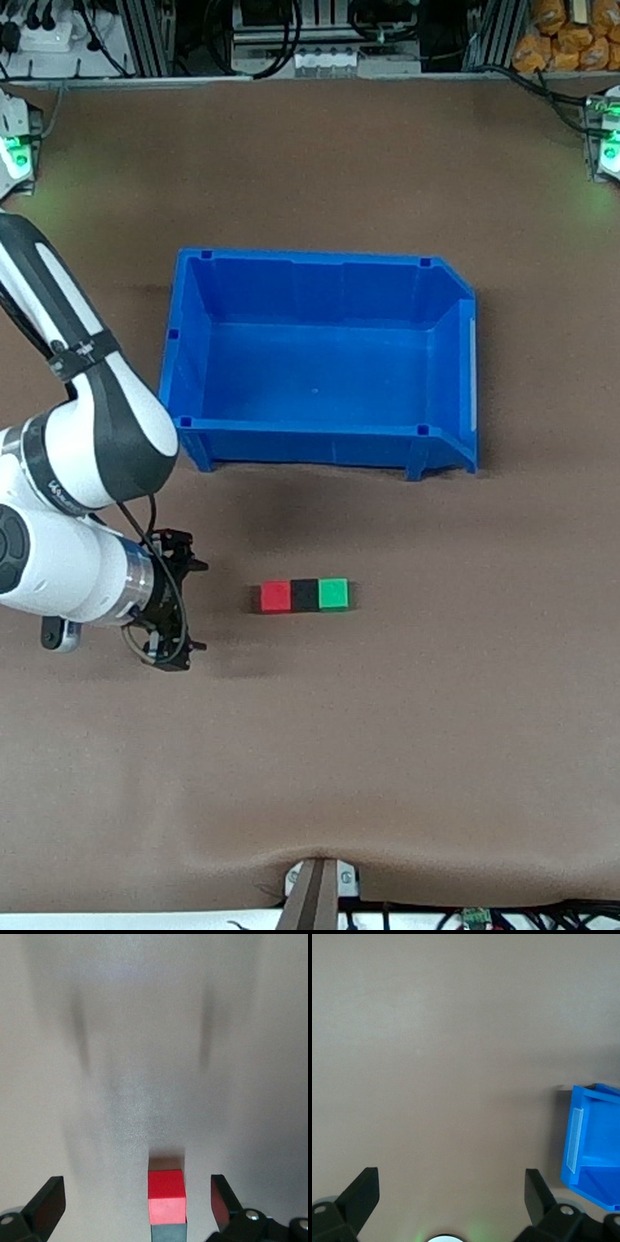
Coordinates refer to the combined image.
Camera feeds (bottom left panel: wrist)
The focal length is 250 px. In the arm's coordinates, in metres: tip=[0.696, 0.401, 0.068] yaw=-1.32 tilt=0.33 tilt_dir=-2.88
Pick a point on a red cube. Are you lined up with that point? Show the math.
Red cube: at (166, 1194)
Going straight down, the gripper lands at: (140, 1121)
Error right in the picture ≈ 0.021 m
Error up in the picture ≈ -0.058 m
Picture right, in the arm's axes = (cos(yaw), sin(yaw)) = (cos(-1.32), sin(-1.32)) = (0.248, -0.969)
Picture up, in the arm's axes = (-sin(yaw), cos(yaw)) = (0.969, 0.248)
Move = error right * picture right + error up * picture up = 0.021 * (0.248, -0.969) + (-0.058) * (0.969, 0.248) = (-0.051, -0.035) m
Goal = tip + move = (0.696, 0.401) + (-0.051, -0.035) = (0.645, 0.366) m
Distance to move = sqrt((-0.051)^2 + (-0.035)^2) = 0.062 m
Lined up (within 0.02 m)? 0.062 >= 0.02, so no
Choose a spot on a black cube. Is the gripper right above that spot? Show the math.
Black cube: at (169, 1232)
Going straight down, the gripper lands at: (140, 1121)
Error right in the picture ≈ 0.025 m
Error up in the picture ≈ -0.108 m
Picture right, in the arm's axes = (cos(yaw), sin(yaw)) = (cos(-1.32), sin(-1.32)) = (0.248, -0.969)
Picture up, in the arm's axes = (-sin(yaw), cos(yaw)) = (0.969, 0.248)
Move = error right * picture right + error up * picture up = 0.025 * (0.248, -0.969) + (-0.108) * (0.969, 0.248) = (-0.098, -0.051) m
Goal = tip + move = (0.696, 0.401) + (-0.098, -0.051) = (0.598, 0.350) m
Distance to move = sqrt((-0.098)^2 + (-0.051)^2) = 0.110 m
Lined up (within 0.02 m)? 0.110 >= 0.02, so no
